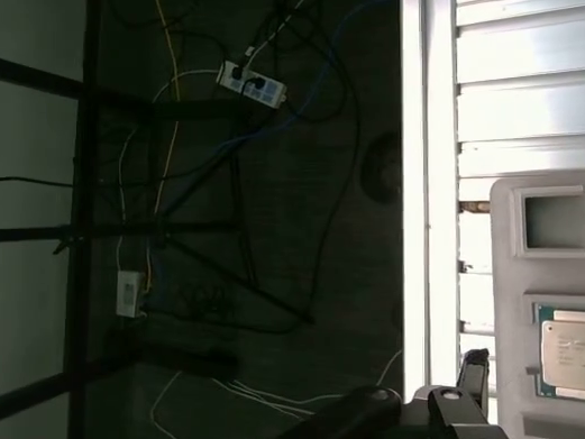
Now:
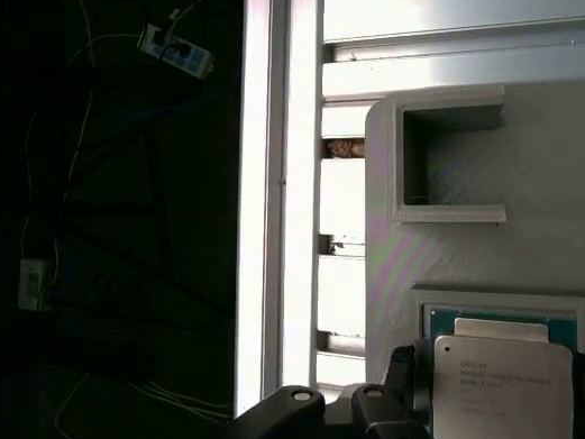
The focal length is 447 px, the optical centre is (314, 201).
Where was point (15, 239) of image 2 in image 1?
[110, 254]
